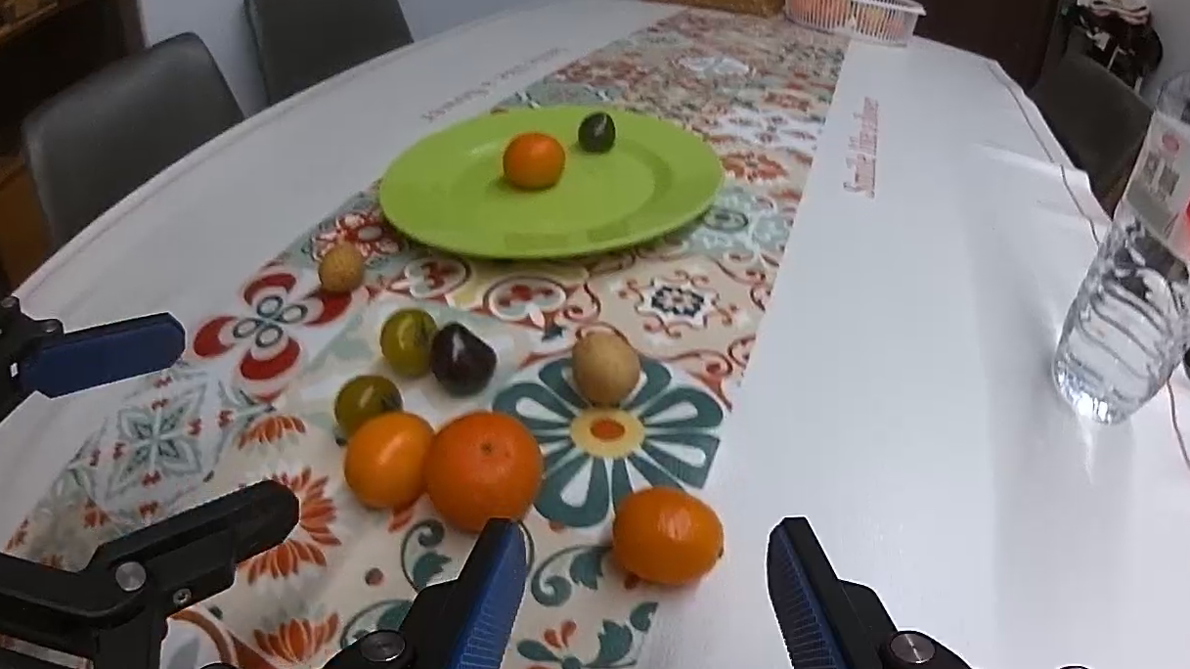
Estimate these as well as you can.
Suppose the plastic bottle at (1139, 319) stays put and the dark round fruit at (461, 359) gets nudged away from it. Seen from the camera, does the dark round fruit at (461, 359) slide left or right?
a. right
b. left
b

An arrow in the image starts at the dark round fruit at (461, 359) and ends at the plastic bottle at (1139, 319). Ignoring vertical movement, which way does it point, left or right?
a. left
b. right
b

